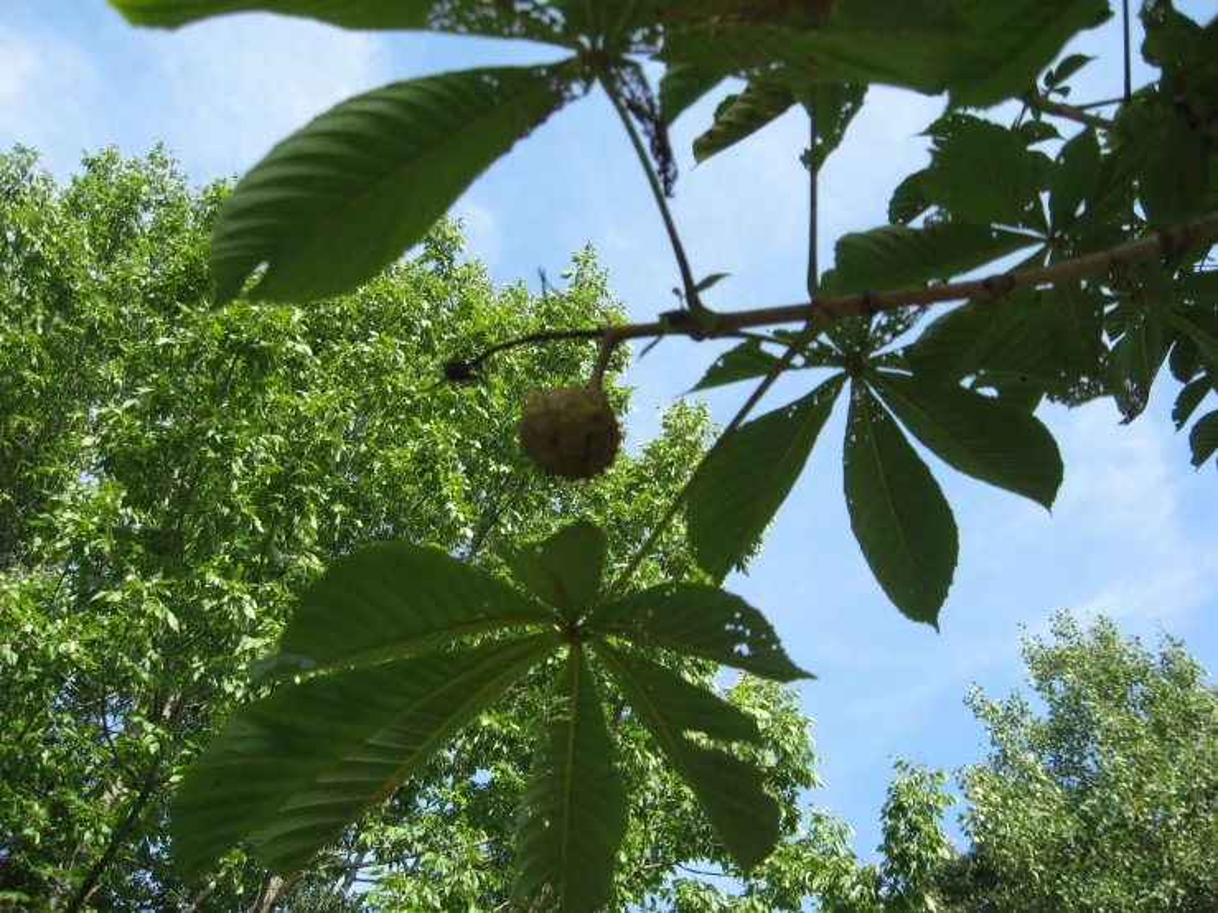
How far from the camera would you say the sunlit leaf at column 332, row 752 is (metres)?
0.54

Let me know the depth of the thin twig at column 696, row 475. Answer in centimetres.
60

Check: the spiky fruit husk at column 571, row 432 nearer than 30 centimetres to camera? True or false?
false

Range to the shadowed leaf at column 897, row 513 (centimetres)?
65

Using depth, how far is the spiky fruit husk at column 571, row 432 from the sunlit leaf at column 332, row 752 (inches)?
7

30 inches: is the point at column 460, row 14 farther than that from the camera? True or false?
false

